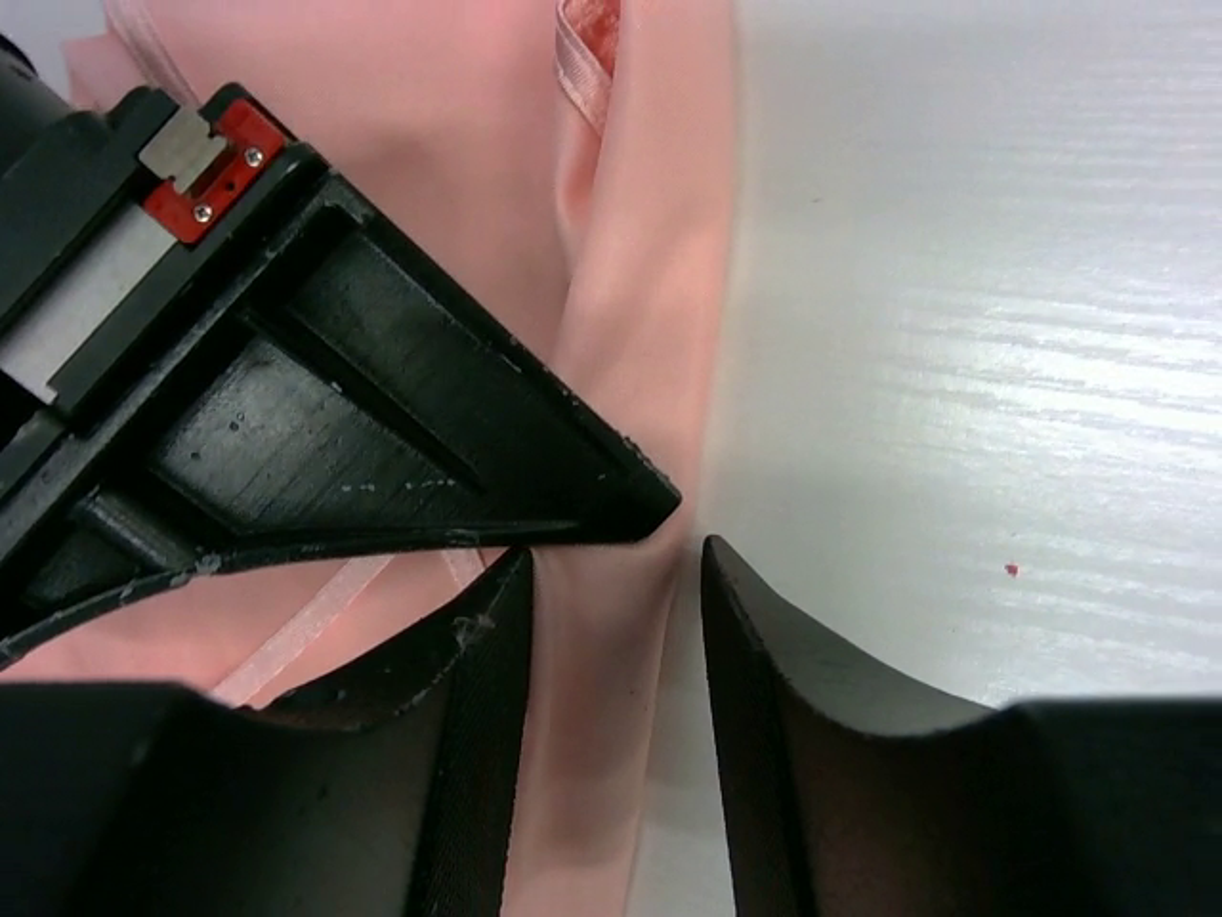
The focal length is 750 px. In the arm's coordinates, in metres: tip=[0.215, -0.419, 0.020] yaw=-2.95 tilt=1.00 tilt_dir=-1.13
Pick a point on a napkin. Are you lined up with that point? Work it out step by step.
Napkin: at (640, 306)
Spot straight below the gripper: (621, 554)
Offset right in the image ~ 0.007 m
Offset up in the image ~ 0.050 m
Image right, in the arm's axes = (cos(yaw), sin(yaw)) = (cos(-2.95), sin(-2.95)) = (-0.982, -0.190)
Image up, in the arm's axes = (-sin(yaw), cos(yaw)) = (0.190, -0.982)
Move = offset right * image right + offset up * image up = 0.007 * (-0.982, -0.190) + 0.050 * (0.190, -0.982) = (0.003, -0.050) m
Goal = tip + move = (0.215, -0.419) + (0.003, -0.050) = (0.218, -0.469) m
Length of the move = sqrt(0.003**2 + (-0.050)**2) = 0.050 m
Lined up (within 0.02 m)? 0.050 >= 0.02, so no
